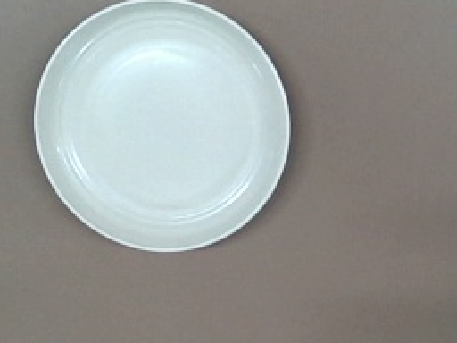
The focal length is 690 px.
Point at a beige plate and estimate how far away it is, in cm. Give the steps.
Location: (161, 124)
Edges: (33, 125), (291, 125)
Span in pixels = 291 − 33 = 258 px
Physical span ≈ 20.3 cm
Distance from the camera = focal length × physical span / span in pixels = 690 × 20.3 / 258 = 54.3 cm
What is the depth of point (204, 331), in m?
0.61
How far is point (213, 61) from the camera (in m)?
0.54
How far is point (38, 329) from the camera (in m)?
0.61
